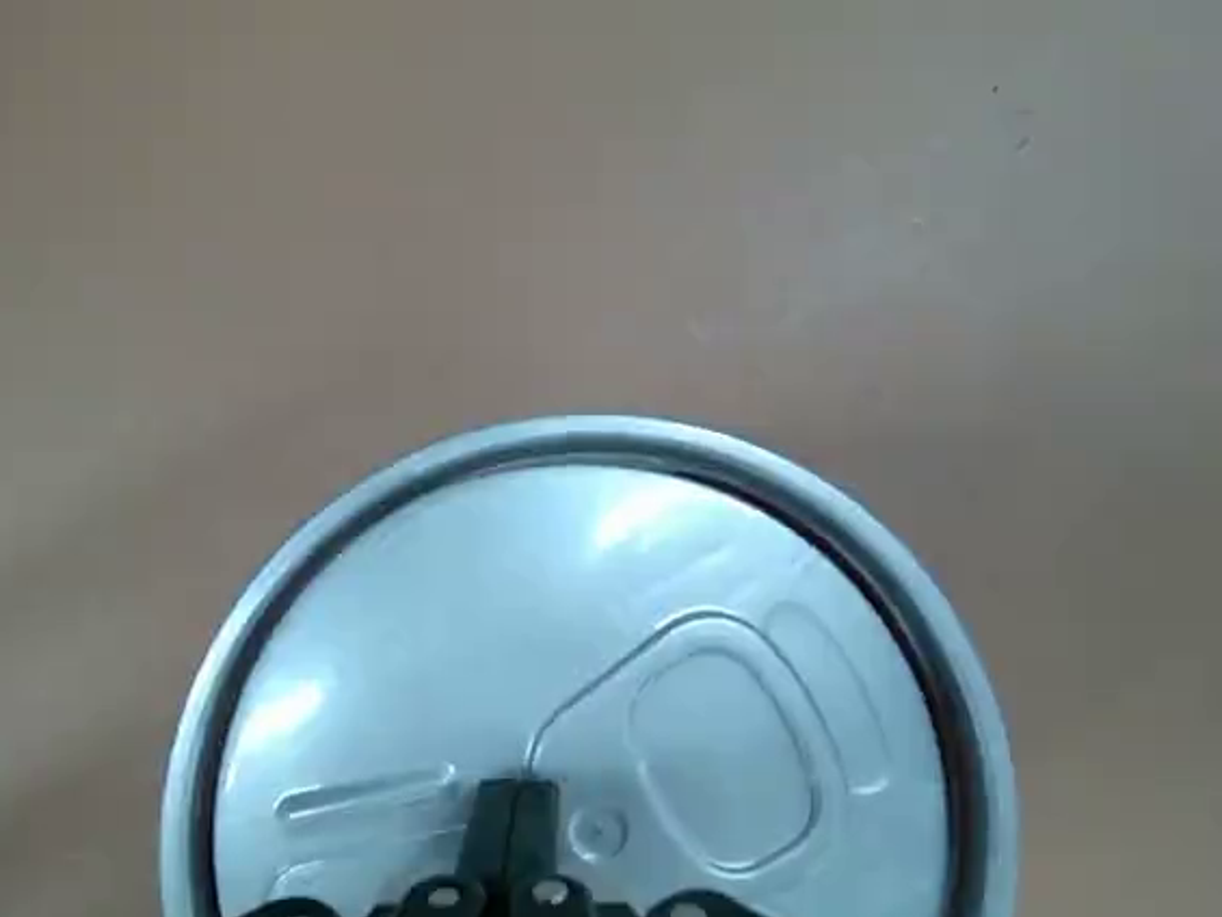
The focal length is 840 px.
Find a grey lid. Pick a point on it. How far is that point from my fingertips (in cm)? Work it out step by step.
Where the fingertips would meet: pixel (523, 816), depth ≈ 15.6 cm
Grey lid: pixel (582, 617), depth ≈ 16.4 cm
Ahead = object depth - fingertip depth = 16.4 - 15.6 = 0.8 cm
Right of the fingertips ≈ 1.1 cm
Down from the fingertips ≈ -3.6 cm
Distance = √(ahead² + right² + down²) = √(0.8² + 1.1² + (-3.6)²) = 3.8 cm
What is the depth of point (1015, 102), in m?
0.370
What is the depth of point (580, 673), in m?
0.163
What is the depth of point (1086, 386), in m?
0.364
